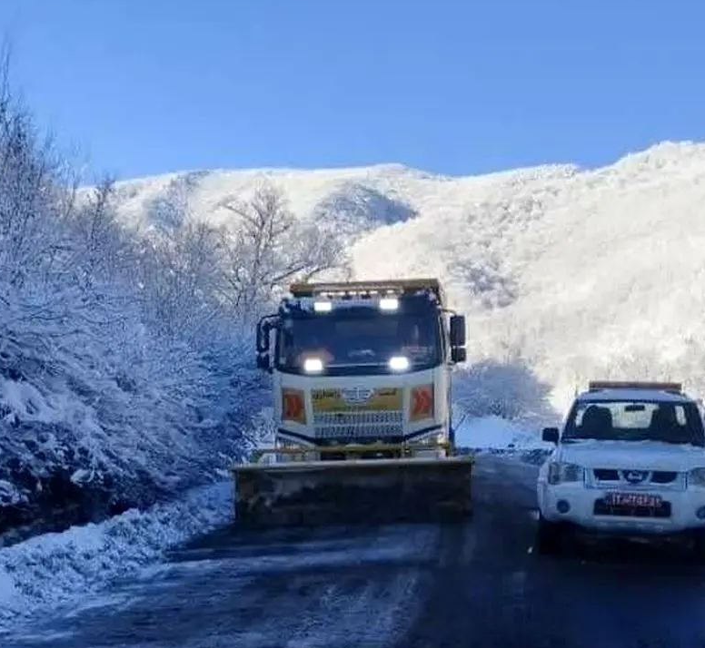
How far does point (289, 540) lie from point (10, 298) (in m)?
4.73

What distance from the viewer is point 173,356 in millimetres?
19554

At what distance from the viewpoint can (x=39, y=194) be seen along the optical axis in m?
20.0

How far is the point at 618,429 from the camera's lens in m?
13.4

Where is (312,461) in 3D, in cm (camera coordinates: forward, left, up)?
(1617, 58, -197)

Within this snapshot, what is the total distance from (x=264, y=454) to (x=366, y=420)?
5.09 feet

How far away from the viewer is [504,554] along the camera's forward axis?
12665mm

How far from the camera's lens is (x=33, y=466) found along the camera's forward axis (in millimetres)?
14401

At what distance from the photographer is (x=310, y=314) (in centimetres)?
1671

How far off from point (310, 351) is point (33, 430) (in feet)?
13.6

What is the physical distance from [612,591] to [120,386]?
8.68 meters

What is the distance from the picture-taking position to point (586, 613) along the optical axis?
910cm

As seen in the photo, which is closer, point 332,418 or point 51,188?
point 332,418

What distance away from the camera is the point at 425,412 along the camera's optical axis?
16.4 m

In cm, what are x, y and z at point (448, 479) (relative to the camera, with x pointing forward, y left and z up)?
(1579, -134, -219)

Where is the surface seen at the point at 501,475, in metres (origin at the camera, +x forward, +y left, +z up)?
(28.13, -3.72, -3.79)

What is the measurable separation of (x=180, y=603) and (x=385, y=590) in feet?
6.08

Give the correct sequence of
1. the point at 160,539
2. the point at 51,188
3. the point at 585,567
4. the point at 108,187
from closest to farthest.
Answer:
the point at 585,567 → the point at 160,539 → the point at 51,188 → the point at 108,187

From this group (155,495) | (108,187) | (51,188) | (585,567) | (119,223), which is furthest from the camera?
(119,223)

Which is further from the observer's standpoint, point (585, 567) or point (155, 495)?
point (155, 495)

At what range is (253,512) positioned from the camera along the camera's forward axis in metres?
15.7

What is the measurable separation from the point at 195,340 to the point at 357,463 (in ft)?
35.8

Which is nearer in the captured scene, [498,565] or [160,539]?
[498,565]
